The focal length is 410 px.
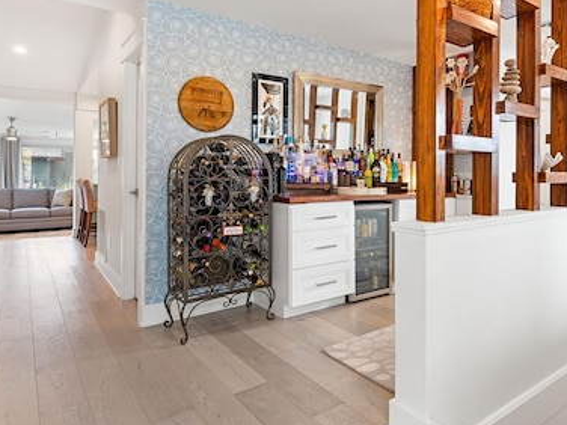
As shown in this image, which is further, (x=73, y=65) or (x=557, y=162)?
(x=73, y=65)

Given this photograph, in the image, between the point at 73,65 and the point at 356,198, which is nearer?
the point at 356,198

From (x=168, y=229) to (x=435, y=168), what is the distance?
2127 mm

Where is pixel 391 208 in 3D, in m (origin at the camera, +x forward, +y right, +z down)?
(3.53, 0.96, -0.04)

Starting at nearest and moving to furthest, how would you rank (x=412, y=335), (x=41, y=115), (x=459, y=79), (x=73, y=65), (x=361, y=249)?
(x=412, y=335) < (x=459, y=79) < (x=361, y=249) < (x=73, y=65) < (x=41, y=115)

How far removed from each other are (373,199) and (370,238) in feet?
1.15

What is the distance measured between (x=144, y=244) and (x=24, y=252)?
403cm

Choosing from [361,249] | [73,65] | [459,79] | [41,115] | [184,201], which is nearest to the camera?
[459,79]

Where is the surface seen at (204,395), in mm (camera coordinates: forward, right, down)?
(2123, -347, 848)

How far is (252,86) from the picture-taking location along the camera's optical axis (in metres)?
3.37

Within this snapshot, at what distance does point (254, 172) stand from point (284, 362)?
4.40 ft

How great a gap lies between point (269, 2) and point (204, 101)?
0.87 meters

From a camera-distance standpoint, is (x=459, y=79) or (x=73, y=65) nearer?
(x=459, y=79)

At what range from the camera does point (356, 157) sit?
395 cm

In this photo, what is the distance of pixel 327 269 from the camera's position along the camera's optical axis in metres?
3.22

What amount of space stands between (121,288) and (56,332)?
0.74 metres

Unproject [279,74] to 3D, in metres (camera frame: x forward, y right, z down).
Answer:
(3.50, -0.02, -1.20)

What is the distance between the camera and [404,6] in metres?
2.83

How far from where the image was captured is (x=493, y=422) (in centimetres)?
178

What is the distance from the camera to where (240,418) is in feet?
6.27

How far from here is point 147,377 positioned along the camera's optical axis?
235 cm

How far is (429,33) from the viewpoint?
153 centimetres

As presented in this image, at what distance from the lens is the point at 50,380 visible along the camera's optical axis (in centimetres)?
240
